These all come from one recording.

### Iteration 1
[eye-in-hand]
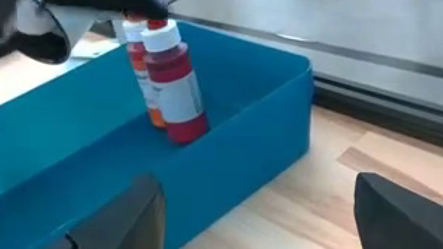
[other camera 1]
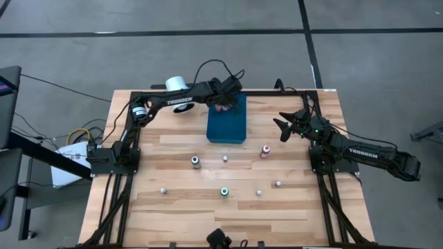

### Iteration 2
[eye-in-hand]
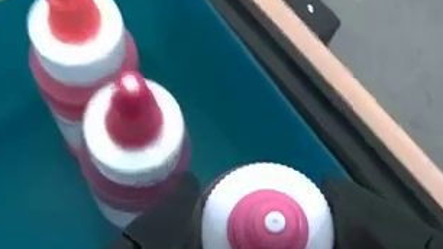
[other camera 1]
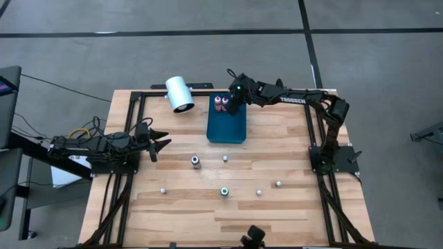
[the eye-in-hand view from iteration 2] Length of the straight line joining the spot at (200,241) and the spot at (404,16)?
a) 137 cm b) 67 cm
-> a) 137 cm
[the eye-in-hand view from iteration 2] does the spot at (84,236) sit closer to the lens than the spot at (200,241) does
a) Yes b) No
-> b) No
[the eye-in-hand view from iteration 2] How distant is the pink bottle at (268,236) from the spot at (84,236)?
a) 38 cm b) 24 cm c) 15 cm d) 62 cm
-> c) 15 cm
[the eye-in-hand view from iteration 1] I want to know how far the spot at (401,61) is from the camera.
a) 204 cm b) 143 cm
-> a) 204 cm
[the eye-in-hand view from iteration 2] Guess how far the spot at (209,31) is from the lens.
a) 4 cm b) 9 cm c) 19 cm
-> c) 19 cm
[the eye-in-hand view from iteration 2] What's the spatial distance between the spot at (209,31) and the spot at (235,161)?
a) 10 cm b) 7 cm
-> b) 7 cm
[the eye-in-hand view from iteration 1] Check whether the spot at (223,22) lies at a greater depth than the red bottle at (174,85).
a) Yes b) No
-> a) Yes
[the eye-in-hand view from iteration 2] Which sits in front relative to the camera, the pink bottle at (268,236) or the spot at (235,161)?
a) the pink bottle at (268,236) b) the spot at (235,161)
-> a) the pink bottle at (268,236)
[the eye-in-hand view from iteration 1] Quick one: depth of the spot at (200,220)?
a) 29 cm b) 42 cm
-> a) 29 cm
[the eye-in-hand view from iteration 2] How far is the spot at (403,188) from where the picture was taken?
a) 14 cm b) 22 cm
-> b) 22 cm
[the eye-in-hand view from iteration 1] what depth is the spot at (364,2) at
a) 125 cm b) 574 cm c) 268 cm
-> c) 268 cm
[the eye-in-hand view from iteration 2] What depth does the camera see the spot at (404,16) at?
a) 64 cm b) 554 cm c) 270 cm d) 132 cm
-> d) 132 cm
